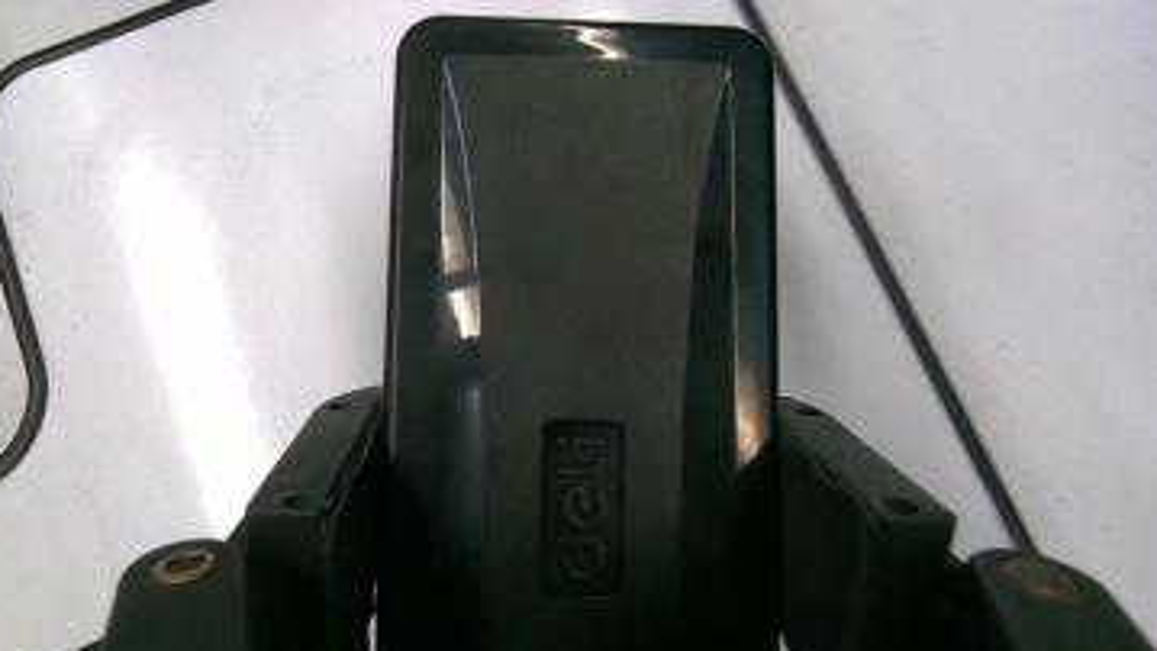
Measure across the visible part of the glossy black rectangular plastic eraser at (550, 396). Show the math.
Physical size ≈ 4.3 cm
Edges: (388, 396), (771, 396)
Apparent size = 771 − 388 = 383 px
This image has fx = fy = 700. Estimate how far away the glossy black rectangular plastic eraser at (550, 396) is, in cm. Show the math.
Depth = focal length × physical size / apparent size = 700 × 4.3 / 383 = 7.9 cm
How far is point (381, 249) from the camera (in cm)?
14.0
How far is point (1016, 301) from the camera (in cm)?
13.9
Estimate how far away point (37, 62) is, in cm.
15.1
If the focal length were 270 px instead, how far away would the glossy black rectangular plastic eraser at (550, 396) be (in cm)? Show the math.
Depth = focal length × physical size / apparent size = 270 × 4.3 / 383 = 3.0 cm
